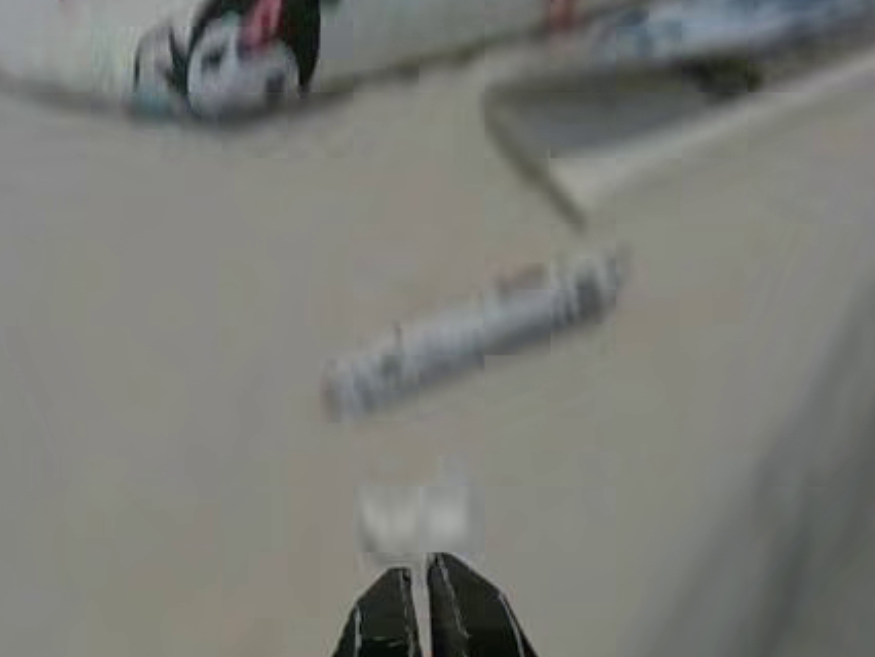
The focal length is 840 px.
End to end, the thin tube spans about 0.148 m.
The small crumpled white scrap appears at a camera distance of 0.337 m.
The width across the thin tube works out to 0.027 m.
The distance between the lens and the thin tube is 0.370 m.
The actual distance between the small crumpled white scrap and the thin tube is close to 0.091 m.
